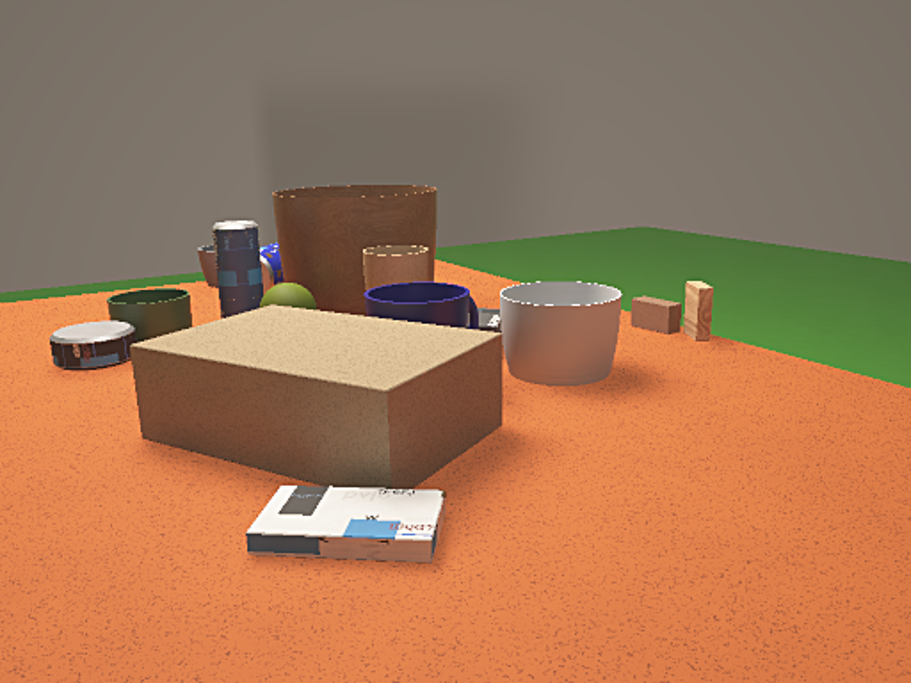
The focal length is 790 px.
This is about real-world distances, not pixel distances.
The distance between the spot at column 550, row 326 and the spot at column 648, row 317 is 25.8 centimetres.
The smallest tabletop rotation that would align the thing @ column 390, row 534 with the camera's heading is 83 degrees.
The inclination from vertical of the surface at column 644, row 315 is 0 degrees.
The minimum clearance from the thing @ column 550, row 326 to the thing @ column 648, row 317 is 13.6 centimetres.
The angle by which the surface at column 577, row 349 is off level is 84 degrees.
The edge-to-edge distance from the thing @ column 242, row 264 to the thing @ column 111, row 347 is 10.8 centimetres.
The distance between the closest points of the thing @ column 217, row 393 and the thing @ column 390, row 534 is 0.7 centimetres.
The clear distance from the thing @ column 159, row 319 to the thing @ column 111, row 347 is 0.9 centimetres.
